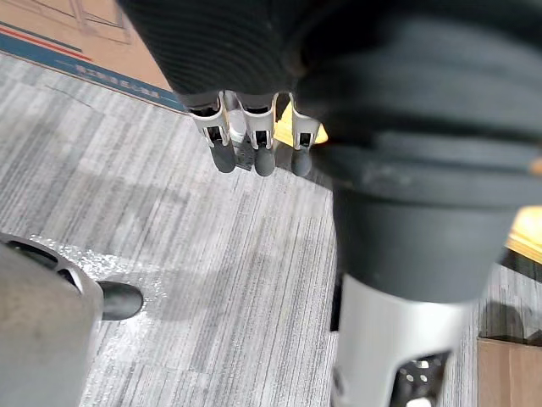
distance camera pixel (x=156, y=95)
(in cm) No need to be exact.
Roughly 54 centimetres
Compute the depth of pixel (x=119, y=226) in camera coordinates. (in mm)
Roughly 513 millimetres
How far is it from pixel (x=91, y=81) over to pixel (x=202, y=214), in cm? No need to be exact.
Roughly 36 centimetres
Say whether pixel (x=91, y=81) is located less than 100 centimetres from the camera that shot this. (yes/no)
Yes
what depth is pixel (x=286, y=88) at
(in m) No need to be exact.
Roughly 0.07 metres
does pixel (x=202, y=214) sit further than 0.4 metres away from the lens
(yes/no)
Yes
